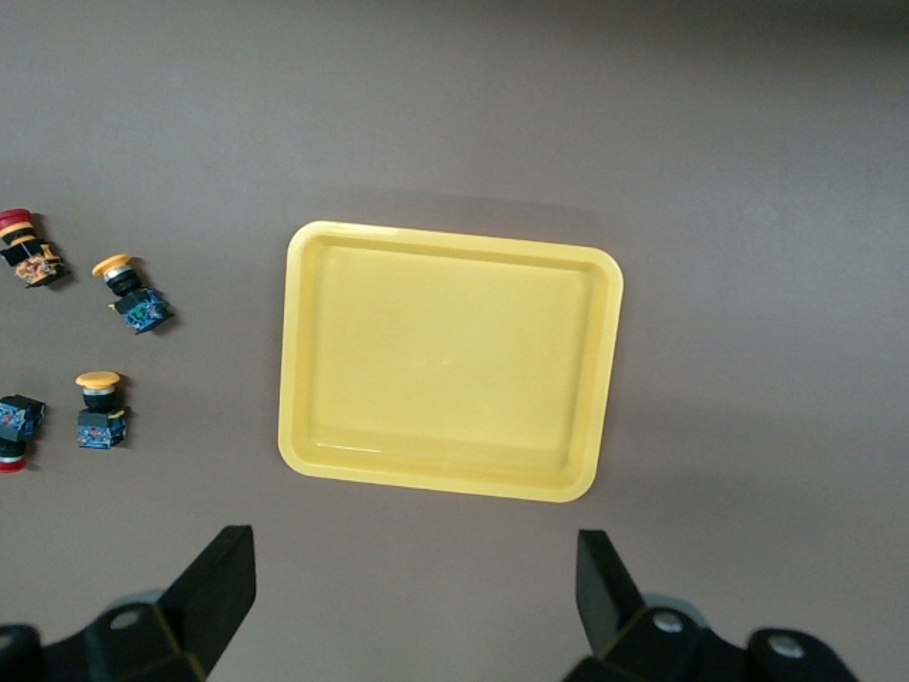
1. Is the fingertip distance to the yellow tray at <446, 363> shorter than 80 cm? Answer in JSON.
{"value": true}
